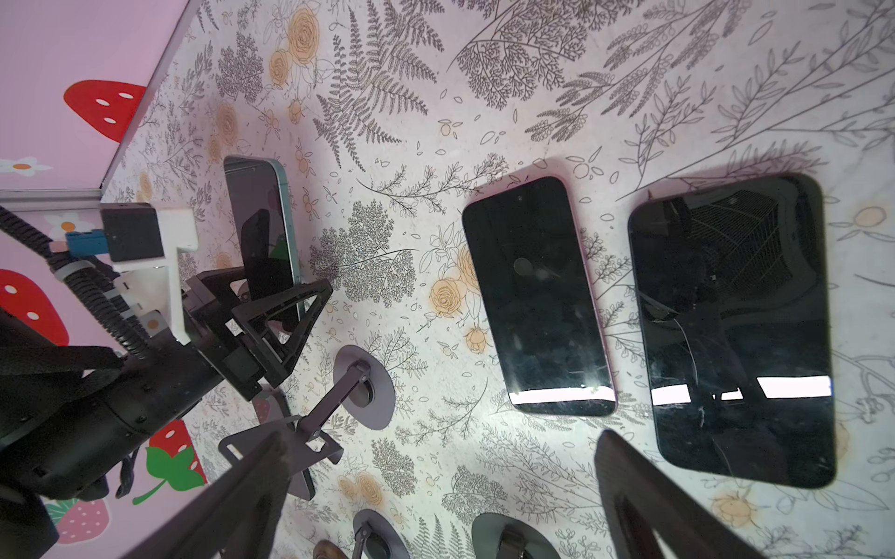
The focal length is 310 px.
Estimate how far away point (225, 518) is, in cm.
7.0
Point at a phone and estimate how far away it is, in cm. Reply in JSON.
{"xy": [520, 229], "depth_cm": 19.9}
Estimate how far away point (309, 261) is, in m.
0.33
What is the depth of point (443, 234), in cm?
24.1
